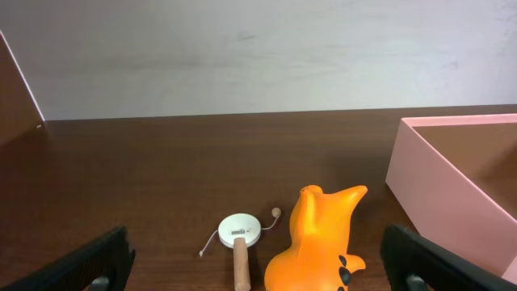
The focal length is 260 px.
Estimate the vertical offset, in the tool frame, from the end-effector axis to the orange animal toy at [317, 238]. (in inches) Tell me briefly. Go 4.0 in down.
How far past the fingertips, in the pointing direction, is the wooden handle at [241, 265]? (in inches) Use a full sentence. The wooden handle at [241, 265] lies ahead of the gripper tips, along the gripper axis, by 4.3 in.
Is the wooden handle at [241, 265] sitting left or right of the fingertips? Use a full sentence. With the gripper as reference, the wooden handle at [241, 265] sits to the left.
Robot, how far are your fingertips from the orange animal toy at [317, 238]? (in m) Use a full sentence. The separation between the fingertips and the orange animal toy at [317, 238] measures 0.151 m.
